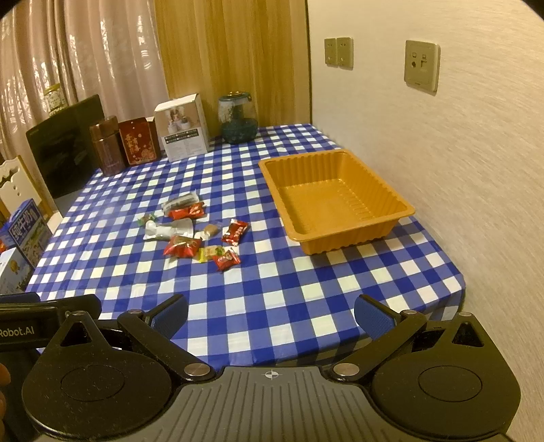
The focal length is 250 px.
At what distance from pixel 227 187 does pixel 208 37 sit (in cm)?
54.1

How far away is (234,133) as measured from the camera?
2.502ft

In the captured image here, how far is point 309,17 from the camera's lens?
2.055 feet

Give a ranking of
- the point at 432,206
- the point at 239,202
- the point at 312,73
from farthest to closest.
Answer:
the point at 312,73, the point at 239,202, the point at 432,206

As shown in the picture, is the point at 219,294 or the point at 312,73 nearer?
the point at 219,294

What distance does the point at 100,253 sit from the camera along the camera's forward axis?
17.64 inches

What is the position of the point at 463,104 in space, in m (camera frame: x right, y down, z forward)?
(0.280, -0.189, 0.254)

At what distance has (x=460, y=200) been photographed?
12.46 inches

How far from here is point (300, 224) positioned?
1.511ft

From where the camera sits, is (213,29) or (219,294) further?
(213,29)

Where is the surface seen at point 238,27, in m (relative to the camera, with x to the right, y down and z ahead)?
(-0.103, -0.680, 0.626)

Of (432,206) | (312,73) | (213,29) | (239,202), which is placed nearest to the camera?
(432,206)

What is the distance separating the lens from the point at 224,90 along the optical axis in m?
0.764

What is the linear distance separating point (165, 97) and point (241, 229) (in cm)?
145.0

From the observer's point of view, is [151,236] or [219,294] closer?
[219,294]

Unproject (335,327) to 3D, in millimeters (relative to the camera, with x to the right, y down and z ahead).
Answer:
(82, 117, 301)

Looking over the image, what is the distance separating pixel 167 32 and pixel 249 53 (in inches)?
11.49

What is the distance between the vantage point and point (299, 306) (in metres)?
0.331

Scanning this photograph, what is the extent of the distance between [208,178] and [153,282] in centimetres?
33.6

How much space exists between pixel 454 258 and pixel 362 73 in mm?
456

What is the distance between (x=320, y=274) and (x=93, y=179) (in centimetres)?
83.6

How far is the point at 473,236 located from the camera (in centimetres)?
29.9

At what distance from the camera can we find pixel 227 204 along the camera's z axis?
535mm
